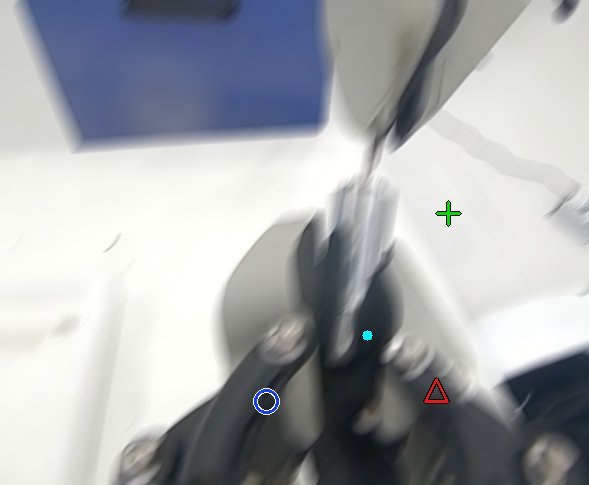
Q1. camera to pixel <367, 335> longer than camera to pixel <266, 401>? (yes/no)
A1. Yes

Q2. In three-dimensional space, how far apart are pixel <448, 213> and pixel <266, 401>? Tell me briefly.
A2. The actual distance between pixel <448, 213> and pixel <266, 401> is close to 147.7 cm.

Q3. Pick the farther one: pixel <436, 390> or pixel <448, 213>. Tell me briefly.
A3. Depth comparison of pixel <436, 390> and pixel <448, 213>: the farther is pixel <448, 213>.

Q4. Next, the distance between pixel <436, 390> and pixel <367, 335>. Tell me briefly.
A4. As the crow flies, pixel <436, 390> to pixel <367, 335> is 3.2 cm.

